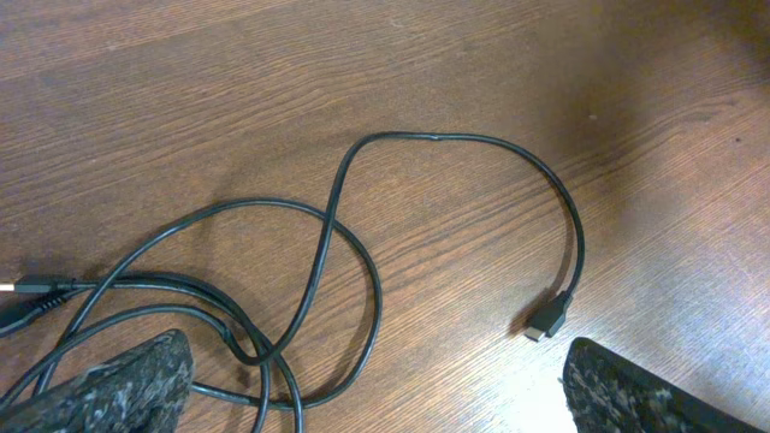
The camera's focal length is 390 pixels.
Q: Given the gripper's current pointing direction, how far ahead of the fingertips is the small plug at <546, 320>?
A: 16.8cm
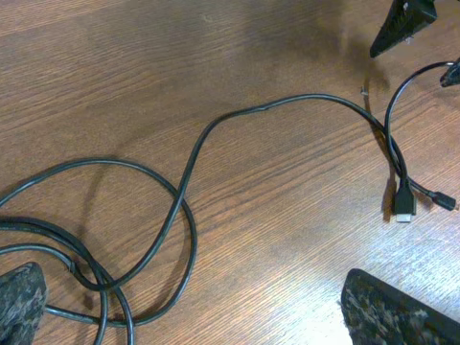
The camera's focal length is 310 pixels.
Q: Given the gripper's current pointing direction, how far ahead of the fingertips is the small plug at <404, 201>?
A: 22.5cm
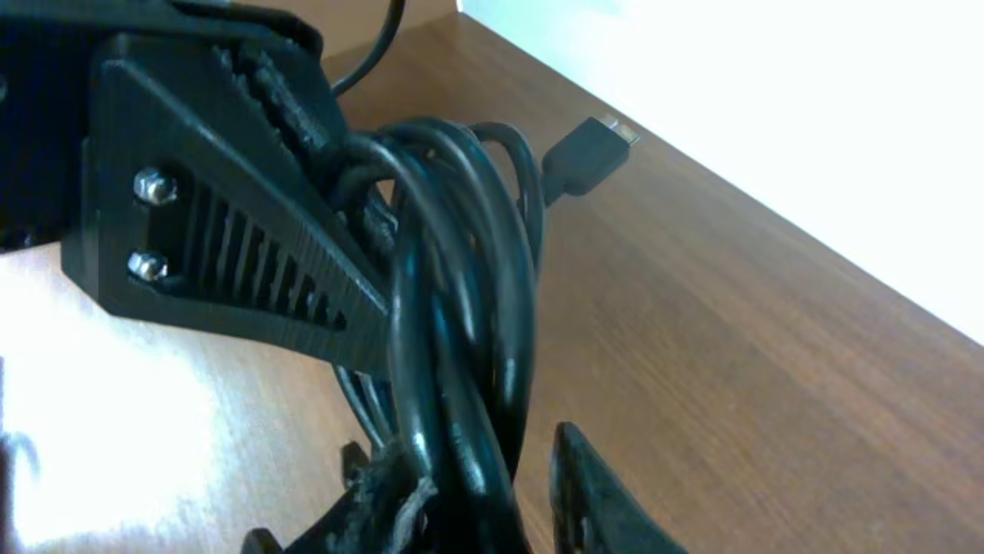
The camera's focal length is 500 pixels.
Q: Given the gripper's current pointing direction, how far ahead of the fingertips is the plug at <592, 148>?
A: 6.8cm
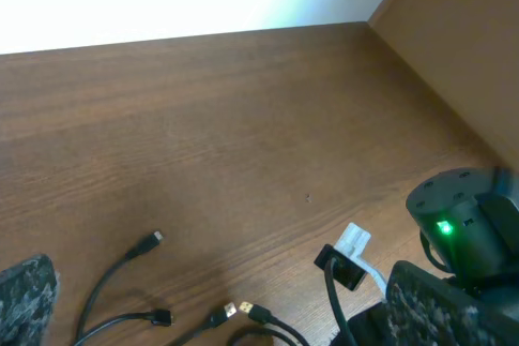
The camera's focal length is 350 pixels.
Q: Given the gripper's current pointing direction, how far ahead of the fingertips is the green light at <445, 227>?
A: 12.0cm
